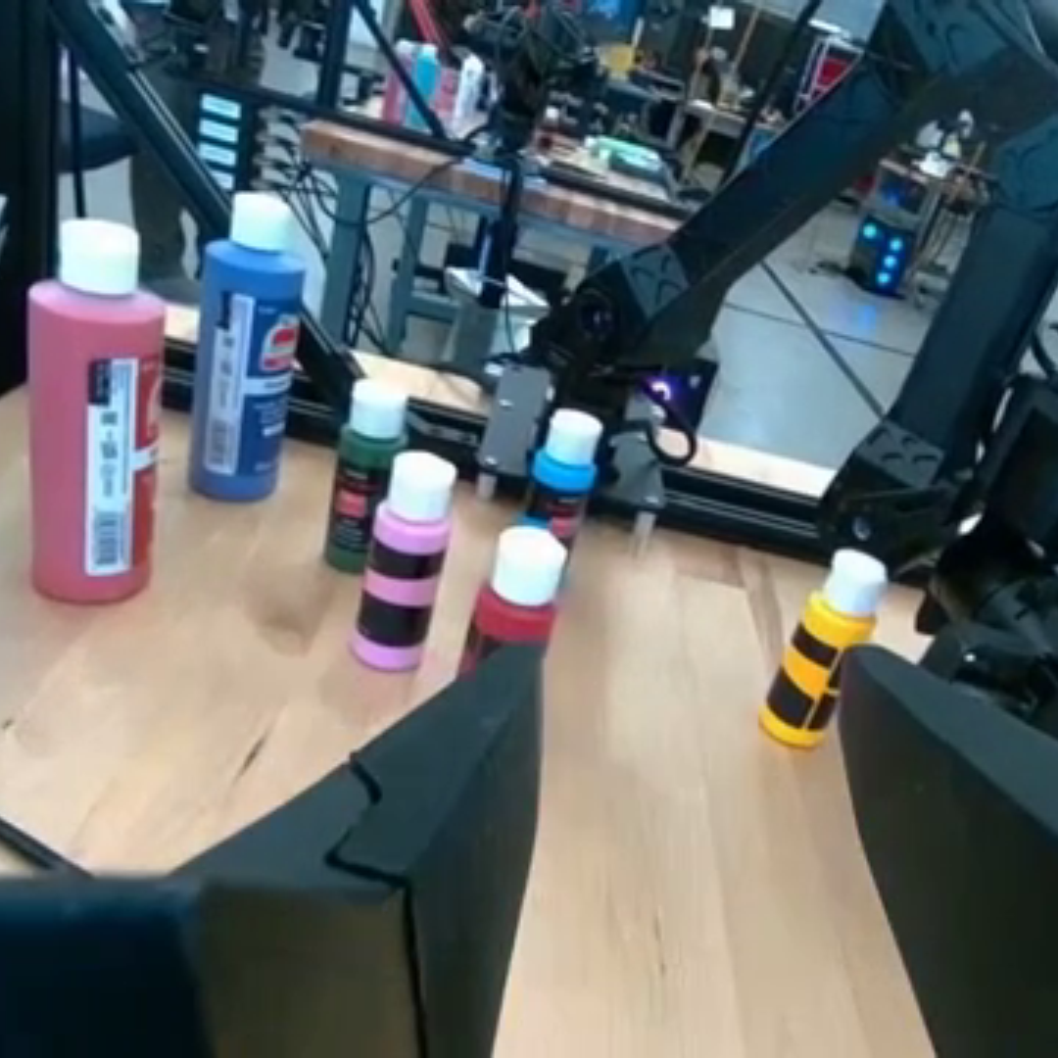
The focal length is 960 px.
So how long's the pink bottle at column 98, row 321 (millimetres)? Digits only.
162
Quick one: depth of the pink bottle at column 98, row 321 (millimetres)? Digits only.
367
